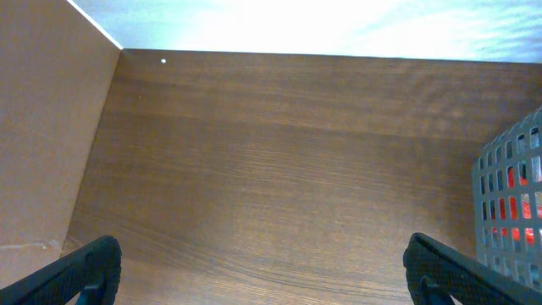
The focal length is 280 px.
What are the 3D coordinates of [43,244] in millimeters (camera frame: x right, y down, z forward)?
(-408, 162, 484)

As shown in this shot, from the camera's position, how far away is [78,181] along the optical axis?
539mm

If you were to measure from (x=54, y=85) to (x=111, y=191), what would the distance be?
8.24 inches

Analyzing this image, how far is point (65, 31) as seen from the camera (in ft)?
1.589

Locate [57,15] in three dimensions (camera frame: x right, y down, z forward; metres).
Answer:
(-0.370, -0.236, 0.467)

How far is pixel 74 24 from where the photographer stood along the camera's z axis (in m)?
0.497

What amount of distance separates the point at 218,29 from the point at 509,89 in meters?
0.521

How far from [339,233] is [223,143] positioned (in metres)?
0.259

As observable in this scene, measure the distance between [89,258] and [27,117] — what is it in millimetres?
511

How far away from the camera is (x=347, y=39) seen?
48.2 cm

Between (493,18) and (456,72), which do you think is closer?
(493,18)

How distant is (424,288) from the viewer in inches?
3.31

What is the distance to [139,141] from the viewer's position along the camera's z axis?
0.546 metres

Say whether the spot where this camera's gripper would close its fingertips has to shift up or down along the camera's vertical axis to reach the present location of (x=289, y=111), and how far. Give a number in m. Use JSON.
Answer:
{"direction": "up", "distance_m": 0.112}

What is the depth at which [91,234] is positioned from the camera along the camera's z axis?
0.512 meters

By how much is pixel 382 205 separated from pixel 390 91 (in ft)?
0.673

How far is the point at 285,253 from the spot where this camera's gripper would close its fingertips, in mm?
382

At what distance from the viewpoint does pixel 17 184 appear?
43.3 centimetres

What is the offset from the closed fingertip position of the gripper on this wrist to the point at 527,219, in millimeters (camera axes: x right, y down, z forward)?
(285, 41, 209)

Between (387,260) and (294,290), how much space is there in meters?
0.154

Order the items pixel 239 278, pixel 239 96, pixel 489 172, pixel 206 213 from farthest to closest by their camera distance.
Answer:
pixel 239 96
pixel 206 213
pixel 239 278
pixel 489 172

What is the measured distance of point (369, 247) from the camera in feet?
1.434

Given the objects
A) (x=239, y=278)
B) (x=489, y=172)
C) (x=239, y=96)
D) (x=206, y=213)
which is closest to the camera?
(x=489, y=172)

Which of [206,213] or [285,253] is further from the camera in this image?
[206,213]

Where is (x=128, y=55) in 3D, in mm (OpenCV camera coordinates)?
(-321, -217, 606)

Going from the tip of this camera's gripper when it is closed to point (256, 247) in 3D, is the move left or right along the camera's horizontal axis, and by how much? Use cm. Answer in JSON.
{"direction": "left", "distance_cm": 2.7}

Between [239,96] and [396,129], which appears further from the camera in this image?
[239,96]
